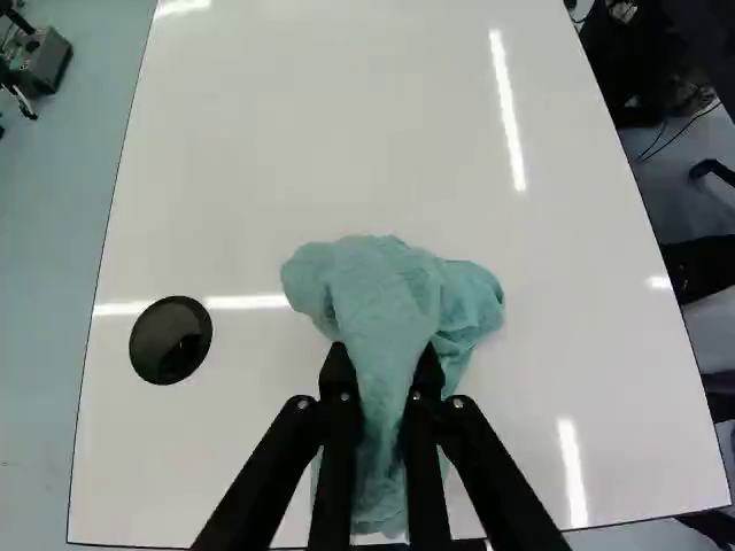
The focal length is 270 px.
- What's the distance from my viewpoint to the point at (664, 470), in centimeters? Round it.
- Looks like 22 cm.
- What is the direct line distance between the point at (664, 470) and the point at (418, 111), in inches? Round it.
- roughly 17 in
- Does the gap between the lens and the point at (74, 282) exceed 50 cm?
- yep
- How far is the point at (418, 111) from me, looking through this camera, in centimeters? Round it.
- Somewhere near 33 cm.
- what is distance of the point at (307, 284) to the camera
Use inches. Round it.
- Depth: 7 in.
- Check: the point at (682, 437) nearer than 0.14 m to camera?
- nope
